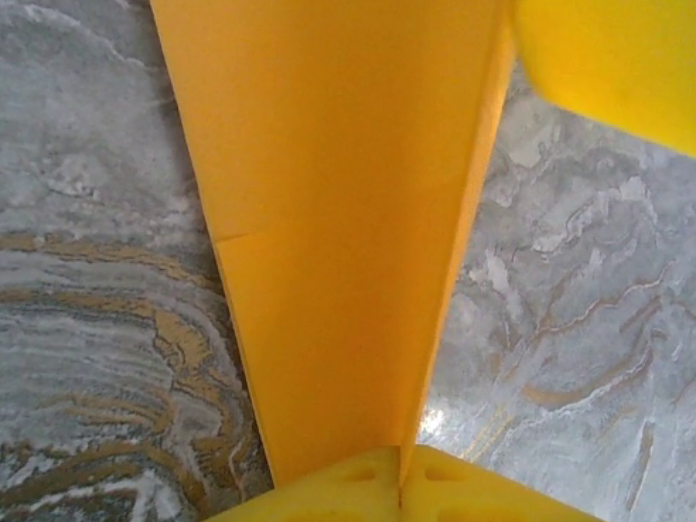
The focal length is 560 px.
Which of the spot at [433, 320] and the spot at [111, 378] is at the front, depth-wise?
The spot at [111, 378]
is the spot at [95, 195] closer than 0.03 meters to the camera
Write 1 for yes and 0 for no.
0
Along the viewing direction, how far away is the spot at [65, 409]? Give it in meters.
Around 0.075 meters
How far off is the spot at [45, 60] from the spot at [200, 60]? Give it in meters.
Around 0.021 meters
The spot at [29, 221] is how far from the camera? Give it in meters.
Around 0.075 meters
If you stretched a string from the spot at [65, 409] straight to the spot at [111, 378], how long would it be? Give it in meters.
Around 0.007 meters
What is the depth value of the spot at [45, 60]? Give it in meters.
Around 0.078 meters
